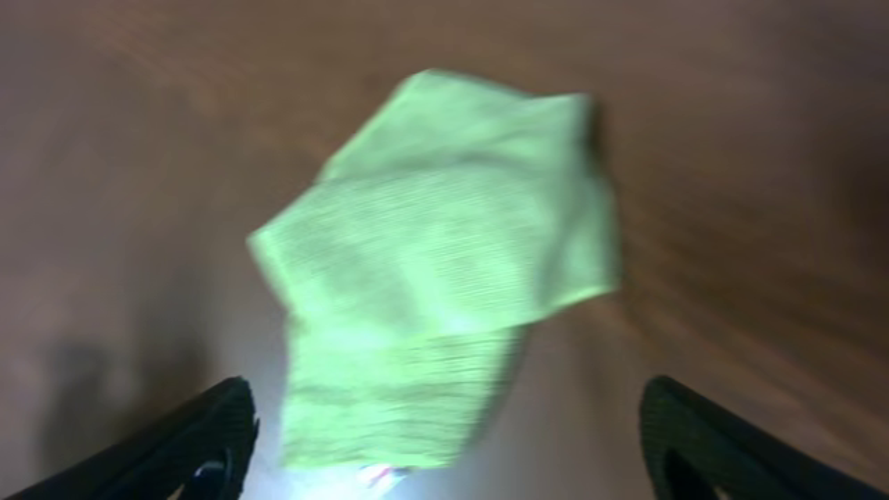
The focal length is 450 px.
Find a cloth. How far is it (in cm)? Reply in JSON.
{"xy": [442, 240], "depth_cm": 24.5}
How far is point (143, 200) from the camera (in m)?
0.343
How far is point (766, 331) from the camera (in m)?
0.235
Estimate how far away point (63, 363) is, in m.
0.330
